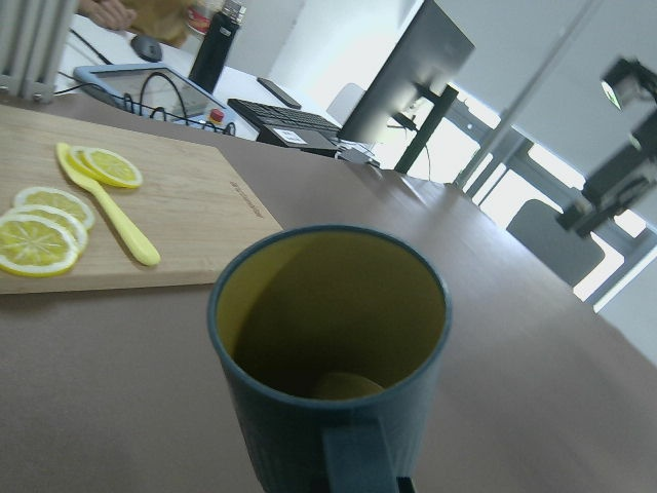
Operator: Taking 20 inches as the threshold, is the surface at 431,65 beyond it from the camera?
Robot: yes
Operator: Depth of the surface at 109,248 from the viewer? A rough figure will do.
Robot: 15 inches
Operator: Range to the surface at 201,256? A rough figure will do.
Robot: 18 inches
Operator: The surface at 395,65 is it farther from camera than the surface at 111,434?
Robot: yes
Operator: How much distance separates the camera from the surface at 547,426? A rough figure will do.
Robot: 23 inches
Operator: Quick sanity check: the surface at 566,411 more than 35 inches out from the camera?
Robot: no
